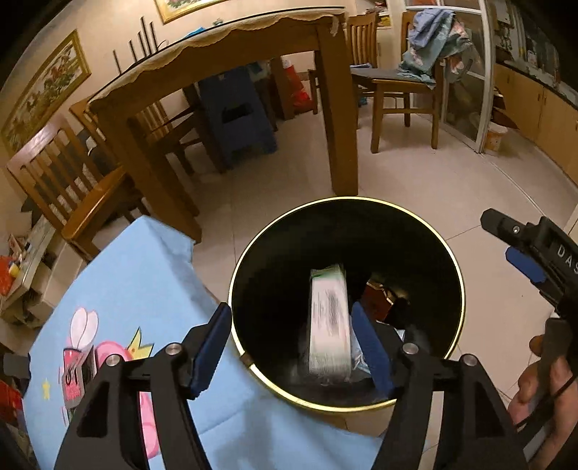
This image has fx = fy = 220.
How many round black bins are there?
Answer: There is one round black bin.
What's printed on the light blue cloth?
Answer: Colourful cartoon shapes, including yellow stars.
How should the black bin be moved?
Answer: Grip the rim and keep it upright.
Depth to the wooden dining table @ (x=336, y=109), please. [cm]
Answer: 59.1
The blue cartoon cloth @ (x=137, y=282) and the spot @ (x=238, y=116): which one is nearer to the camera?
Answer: blue cartoon cloth
